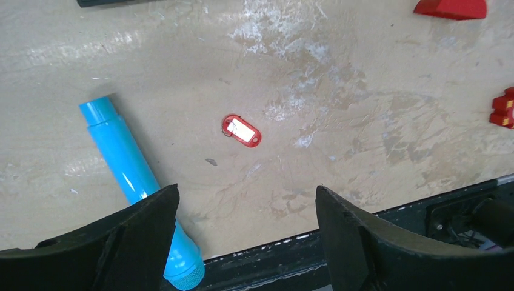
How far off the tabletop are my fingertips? 14.8 cm.
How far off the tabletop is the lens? 27.4 cm.
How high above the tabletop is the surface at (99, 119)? 2.7 cm.
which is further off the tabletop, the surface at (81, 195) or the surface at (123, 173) The surface at (123, 173).
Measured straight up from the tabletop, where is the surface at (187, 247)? 3.4 cm.
